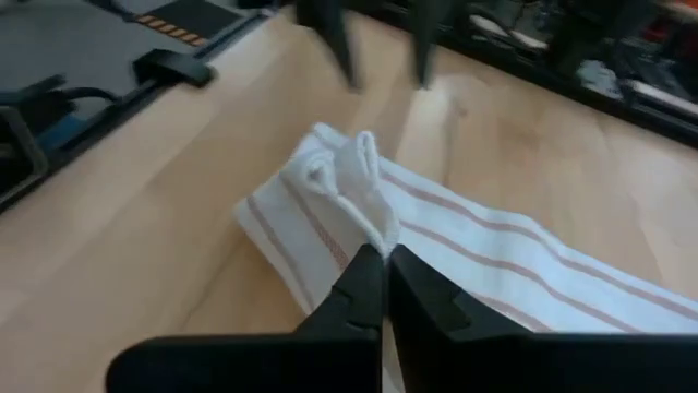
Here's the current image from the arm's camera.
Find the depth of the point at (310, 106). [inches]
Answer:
12.2
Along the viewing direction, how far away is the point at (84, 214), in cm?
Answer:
18.8
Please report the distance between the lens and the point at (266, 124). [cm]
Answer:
27.7
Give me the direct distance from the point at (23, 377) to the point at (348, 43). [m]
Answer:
0.212
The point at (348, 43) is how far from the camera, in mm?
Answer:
199
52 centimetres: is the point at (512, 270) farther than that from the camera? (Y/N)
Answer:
N
